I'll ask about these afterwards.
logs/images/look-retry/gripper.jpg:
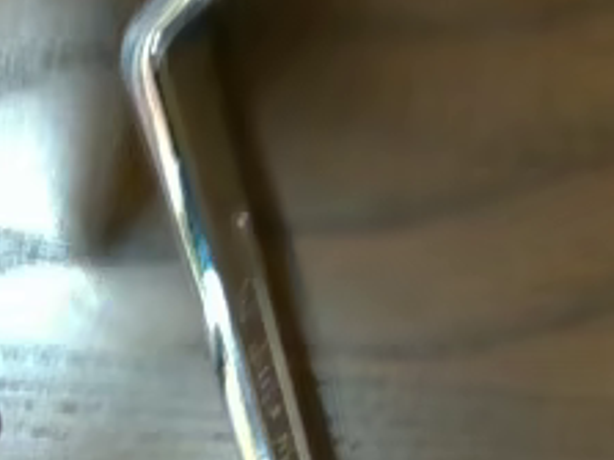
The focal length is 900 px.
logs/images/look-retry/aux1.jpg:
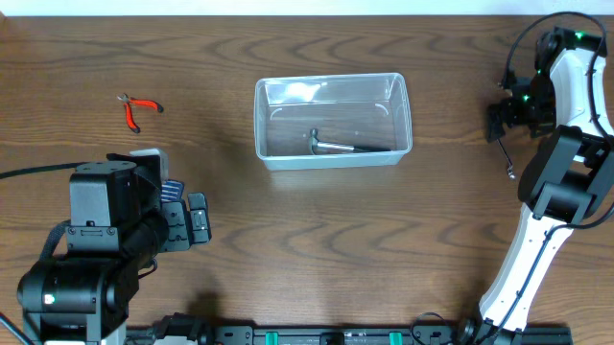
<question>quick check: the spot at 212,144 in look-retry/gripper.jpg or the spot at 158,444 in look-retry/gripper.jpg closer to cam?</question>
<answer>spot at 212,144 in look-retry/gripper.jpg</answer>
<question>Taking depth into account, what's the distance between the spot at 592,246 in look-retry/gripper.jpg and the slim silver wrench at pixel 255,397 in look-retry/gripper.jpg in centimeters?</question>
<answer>4.9</answer>
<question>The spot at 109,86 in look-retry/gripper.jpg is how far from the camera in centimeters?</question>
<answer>10.6</answer>
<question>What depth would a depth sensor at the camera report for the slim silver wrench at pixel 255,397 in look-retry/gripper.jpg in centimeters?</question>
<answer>12.0</answer>
